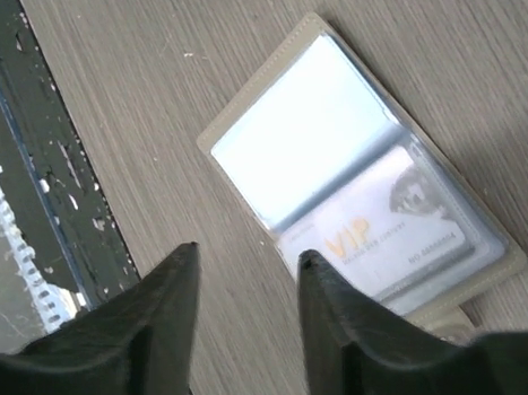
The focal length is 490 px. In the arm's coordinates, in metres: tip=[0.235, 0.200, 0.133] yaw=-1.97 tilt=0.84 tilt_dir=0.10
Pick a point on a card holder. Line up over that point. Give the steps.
Card holder: pixel (347, 183)
Going straight down, the gripper lands at: (354, 205)
Error right in the image: about -0.005 m
Error up in the image: about 0.010 m
Image right, in the arm's axes = (cos(yaw), sin(yaw)) = (cos(-1.97), sin(-1.97)) = (-0.389, -0.921)
Image up, in the arm's axes = (-sin(yaw), cos(yaw)) = (0.921, -0.389)
Move = error right * image right + error up * image up = -0.005 * (-0.389, -0.921) + 0.010 * (0.921, -0.389) = (0.011, 0.001) m
Target = tip + move = (0.235, 0.200) + (0.011, 0.001) = (0.246, 0.201) m
Distance to move = sqrt(0.011^2 + 0.001^2) = 0.011 m
Lined up to begin with (within 0.02 m)? 0.011 < 0.02, so yes
